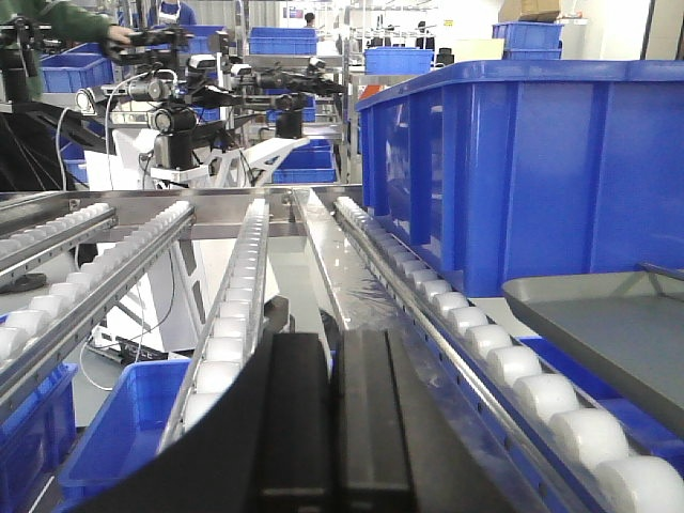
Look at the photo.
The distance from the roller conveyor at pixel (241, 278) to the spot at (113, 223) is 0.649 m.
From where the picture was taken, the spot at (546, 429) is about 0.254 m away.
The roller conveyor at pixel (241, 278) lies at roughly 0.466 m from the camera.
Straight-line distance, the spot at (478, 170) to the spot at (546, 429): 0.181 m.
From the viewpoint of this photo, the spot at (113, 223) is 1.018 m away.
The nearer to the camera, of the spot at (478, 170) and the spot at (222, 226), is the spot at (478, 170).
Between the spot at (479, 158) and the spot at (390, 251), the lens is nearest to the spot at (479, 158).
The spot at (477, 232) and the spot at (479, 158) are 0.053 m apart.
